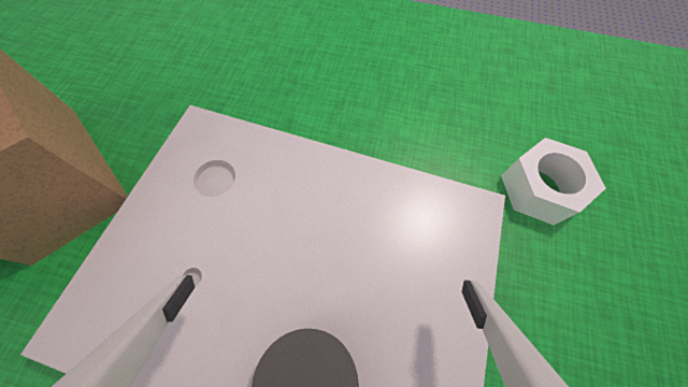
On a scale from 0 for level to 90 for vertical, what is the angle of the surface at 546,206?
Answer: ~89°
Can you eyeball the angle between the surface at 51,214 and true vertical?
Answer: ~0°
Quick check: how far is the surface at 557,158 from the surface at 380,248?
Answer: ~4.4 in
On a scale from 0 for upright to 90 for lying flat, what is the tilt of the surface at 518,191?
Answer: ~0°
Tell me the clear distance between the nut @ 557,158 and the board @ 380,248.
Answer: ~0.3 in
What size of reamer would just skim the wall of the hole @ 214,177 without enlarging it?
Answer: ~0.9 in
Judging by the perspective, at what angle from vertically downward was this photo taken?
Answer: ~24°
